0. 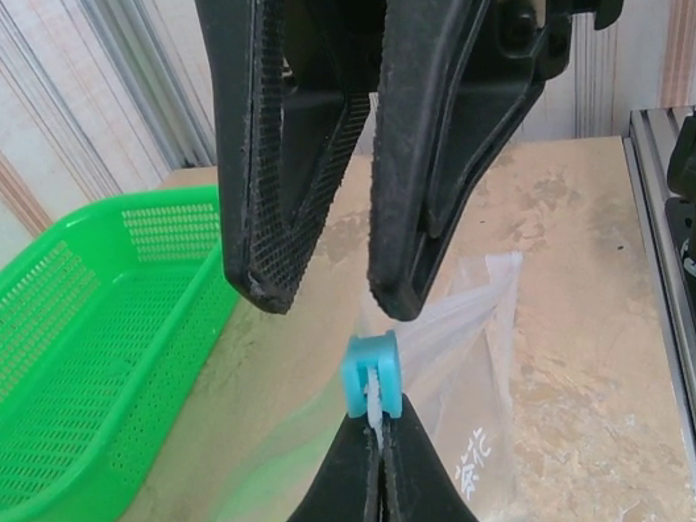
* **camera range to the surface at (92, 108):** 776 mm
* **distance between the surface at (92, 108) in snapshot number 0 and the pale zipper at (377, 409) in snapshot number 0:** 837 mm
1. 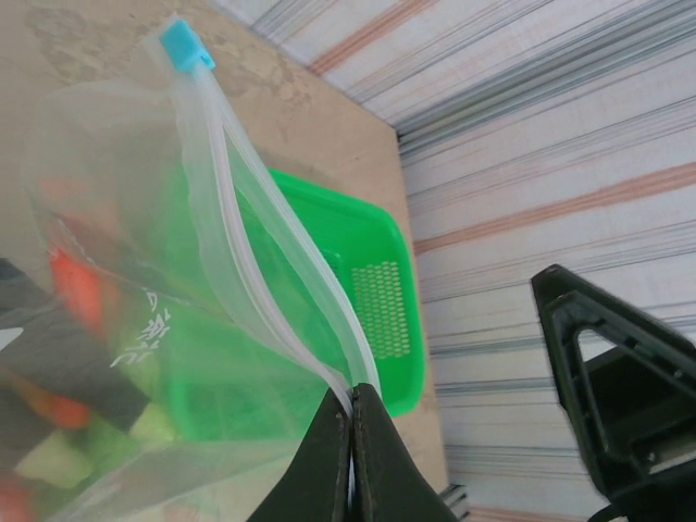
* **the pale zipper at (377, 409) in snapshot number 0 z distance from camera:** 77 mm
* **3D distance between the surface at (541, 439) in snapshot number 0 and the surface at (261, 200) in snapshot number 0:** 357 mm
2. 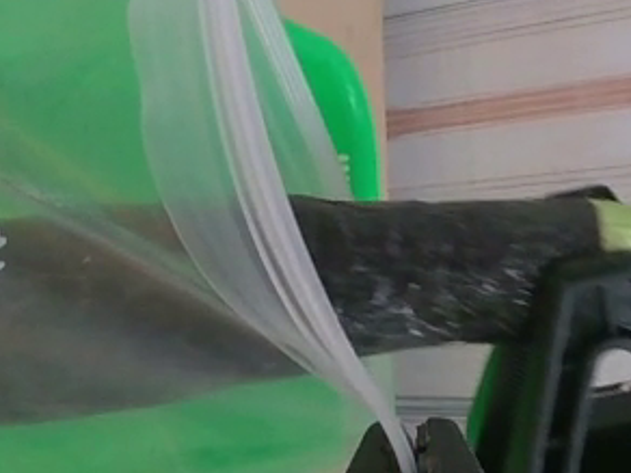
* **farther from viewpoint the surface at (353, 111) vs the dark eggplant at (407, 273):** The surface at (353, 111)
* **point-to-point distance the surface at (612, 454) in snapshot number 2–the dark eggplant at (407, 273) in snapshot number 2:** 63 mm
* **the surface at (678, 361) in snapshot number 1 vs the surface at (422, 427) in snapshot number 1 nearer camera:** The surface at (678, 361) in snapshot number 1
